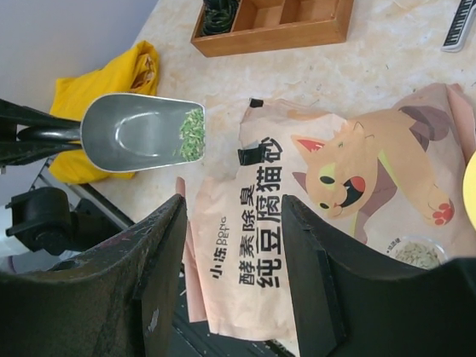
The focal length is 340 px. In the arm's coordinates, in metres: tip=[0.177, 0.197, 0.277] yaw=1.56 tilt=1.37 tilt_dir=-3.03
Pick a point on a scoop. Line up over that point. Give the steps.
Scoop: at (127, 133)
Spot straight below the gripper: (364, 270)
Error right in the image ≈ -0.193 m
Error up in the image ≈ 0.135 m
Image right, in the arm's axes = (cos(yaw), sin(yaw)) = (cos(1.56), sin(1.56)) = (0.011, 1.000)
Image up, in the arm's axes = (-sin(yaw), cos(yaw)) = (-1.000, 0.011)
Move = error right × image right + error up × image up = -0.193 × (0.011, 1.000) + 0.135 × (-1.000, 0.011) = (-0.137, -0.192) m
Goal = tip + move = (0.177, 0.197) + (-0.137, -0.192) = (0.040, 0.005) m
Distance to move = √((-0.137)² + (-0.192)²) = 0.236 m
Lined up before moving (within 0.02 m)? 0.236 ≥ 0.02, so no
